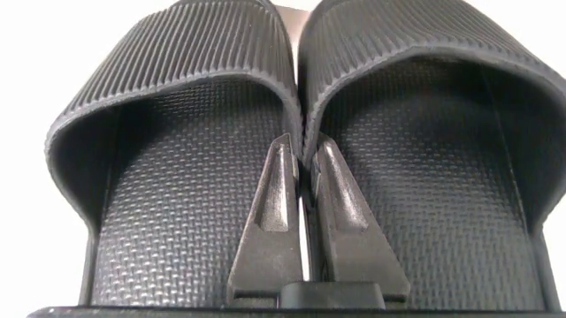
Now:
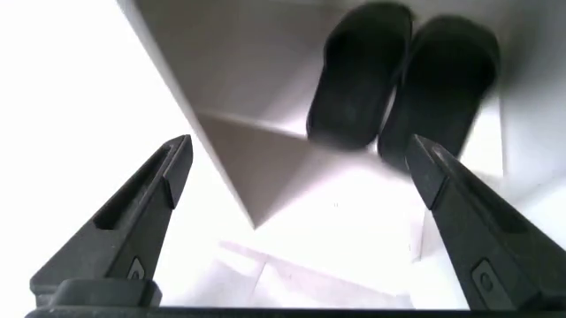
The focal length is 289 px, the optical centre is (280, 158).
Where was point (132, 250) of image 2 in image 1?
on the gripper
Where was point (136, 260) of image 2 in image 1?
on the gripper
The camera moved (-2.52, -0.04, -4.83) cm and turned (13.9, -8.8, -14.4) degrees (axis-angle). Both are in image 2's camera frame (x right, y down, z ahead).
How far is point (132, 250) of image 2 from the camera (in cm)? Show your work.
Match in image 1: it moves with the camera, so can't triangulate
Depth ~ 7.3 cm
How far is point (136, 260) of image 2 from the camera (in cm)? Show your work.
Match in image 1: it moves with the camera, so can't triangulate
Depth ~ 7.6 cm
